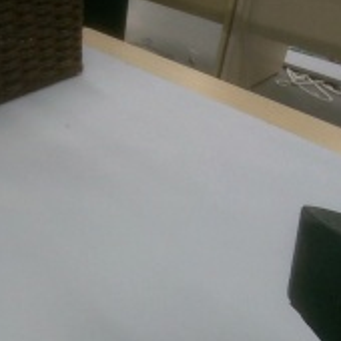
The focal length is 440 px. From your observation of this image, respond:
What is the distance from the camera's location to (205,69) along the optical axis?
6.826 feet

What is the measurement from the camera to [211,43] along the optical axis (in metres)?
1.99

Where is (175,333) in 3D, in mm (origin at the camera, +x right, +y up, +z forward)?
(3, -93, 247)

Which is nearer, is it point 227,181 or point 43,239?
point 43,239

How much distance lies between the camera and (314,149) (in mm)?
437

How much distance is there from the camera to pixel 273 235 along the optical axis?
0.33 m

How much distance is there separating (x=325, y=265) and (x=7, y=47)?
39.4cm

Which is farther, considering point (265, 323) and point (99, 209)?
point (99, 209)

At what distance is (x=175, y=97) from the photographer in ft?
1.62

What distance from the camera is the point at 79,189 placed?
0.34 meters

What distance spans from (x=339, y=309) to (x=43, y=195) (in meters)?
0.27

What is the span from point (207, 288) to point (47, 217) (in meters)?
0.12

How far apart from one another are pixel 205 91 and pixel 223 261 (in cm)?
29.9

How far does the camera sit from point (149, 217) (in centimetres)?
32.5

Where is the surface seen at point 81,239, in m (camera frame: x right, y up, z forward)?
(-0.062, -0.048, 0.296)

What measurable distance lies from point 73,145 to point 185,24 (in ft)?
5.89

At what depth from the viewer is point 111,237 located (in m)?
0.30

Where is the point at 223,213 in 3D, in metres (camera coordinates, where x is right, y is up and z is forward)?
(0.039, -0.033, 0.341)

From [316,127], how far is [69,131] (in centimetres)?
27.1

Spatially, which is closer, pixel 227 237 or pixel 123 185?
pixel 227 237

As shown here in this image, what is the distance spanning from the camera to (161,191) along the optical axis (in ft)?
1.16

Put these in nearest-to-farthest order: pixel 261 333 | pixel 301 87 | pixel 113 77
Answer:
pixel 261 333, pixel 113 77, pixel 301 87

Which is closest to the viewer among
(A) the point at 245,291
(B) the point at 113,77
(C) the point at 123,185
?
(A) the point at 245,291
